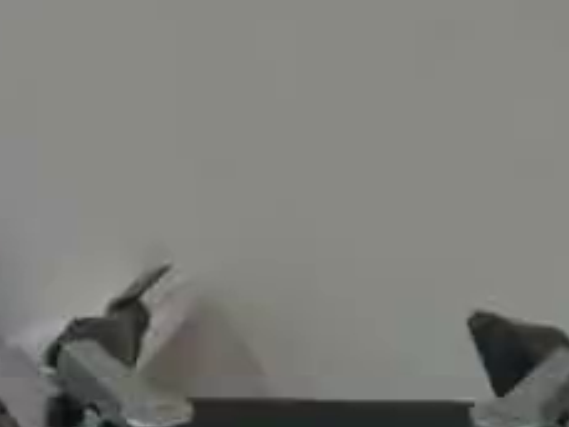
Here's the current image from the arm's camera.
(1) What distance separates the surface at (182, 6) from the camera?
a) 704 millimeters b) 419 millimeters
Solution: a
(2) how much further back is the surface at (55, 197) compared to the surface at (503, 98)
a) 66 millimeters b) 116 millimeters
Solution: b
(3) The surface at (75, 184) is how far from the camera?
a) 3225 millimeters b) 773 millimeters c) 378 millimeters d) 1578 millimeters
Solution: b
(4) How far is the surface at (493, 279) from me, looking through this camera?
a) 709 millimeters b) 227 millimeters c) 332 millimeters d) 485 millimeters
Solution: a
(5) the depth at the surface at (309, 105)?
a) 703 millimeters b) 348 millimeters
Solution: a
